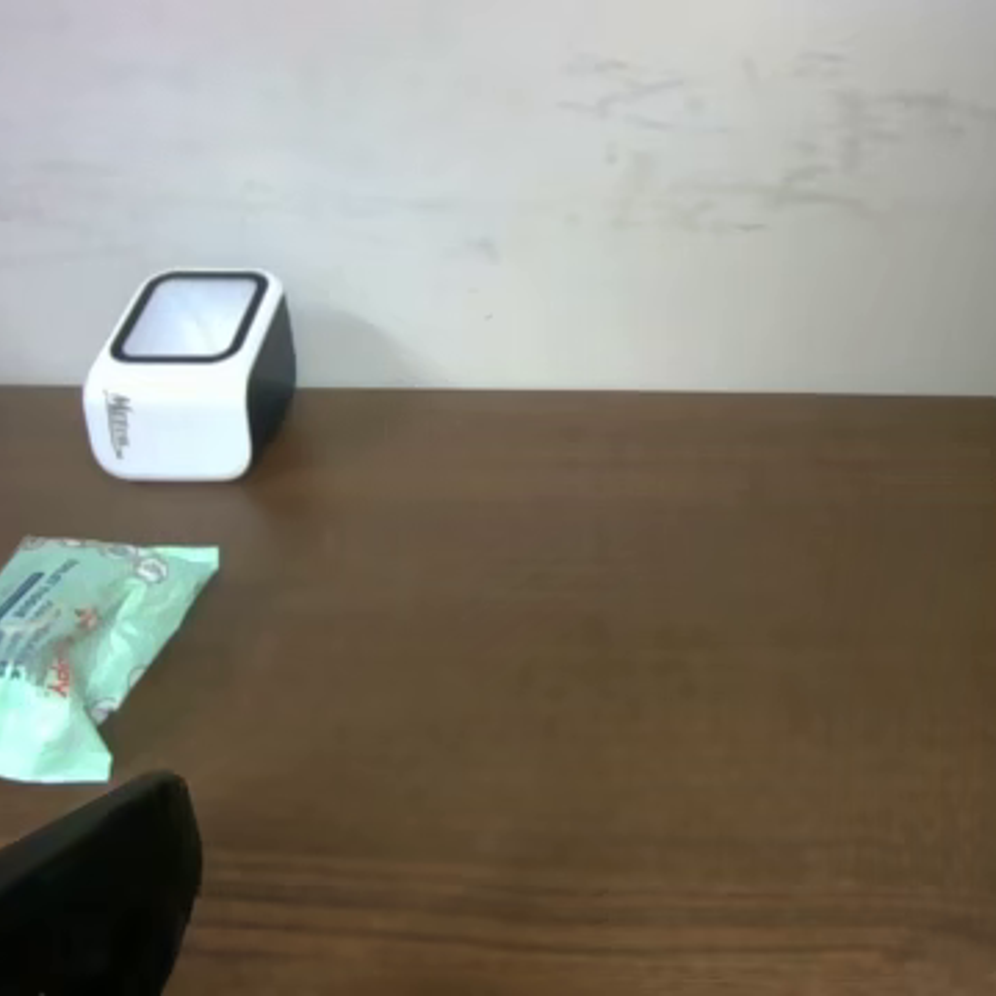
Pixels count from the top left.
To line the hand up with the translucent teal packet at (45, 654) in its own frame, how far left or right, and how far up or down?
Left: 20.8 cm, down: 11.1 cm.

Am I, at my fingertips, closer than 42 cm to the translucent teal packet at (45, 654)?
Yes.

